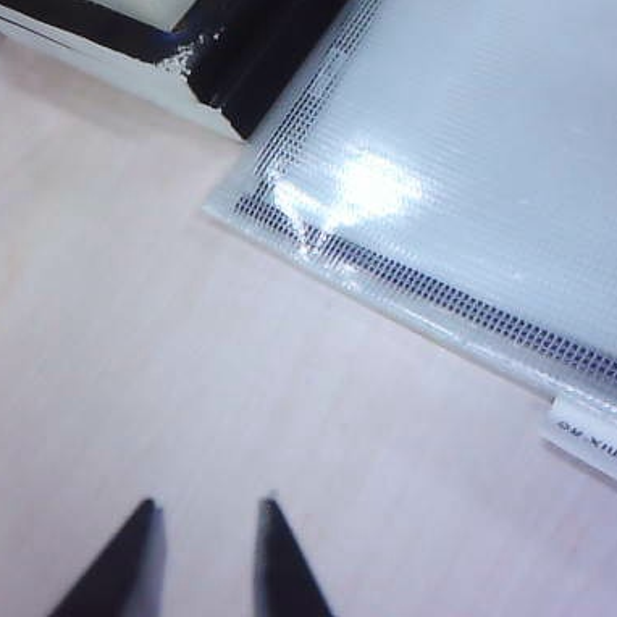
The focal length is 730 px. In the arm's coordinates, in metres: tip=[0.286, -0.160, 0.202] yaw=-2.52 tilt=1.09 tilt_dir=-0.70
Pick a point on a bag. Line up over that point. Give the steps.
Bag: pixel (556, 147)
Where the gripper would land: (478, 613)
Offset right in the image ≈ 0.050 m
Offset up in the image ≈ 0.166 m
Image right, in the arm's axes = (cos(yaw), sin(yaw)) = (cos(-2.52), sin(-2.52)) = (-0.813, -0.582)
Image up, in the arm's axes = (-sin(yaw), cos(yaw)) = (0.582, -0.813)
Move = offset right × image right + offset up × image up = 0.050 × (-0.813, -0.582) + 0.166 × (0.582, -0.813) = (0.056, -0.164) m
Target = tip + move = (0.286, -0.160) + (0.056, -0.164) = (0.342, -0.324) m
Distance to move = √(0.056² + (-0.164)²) = 0.173 m
Lined up before moving (within 0.02 m)? 0.173 ≥ 0.02, so no
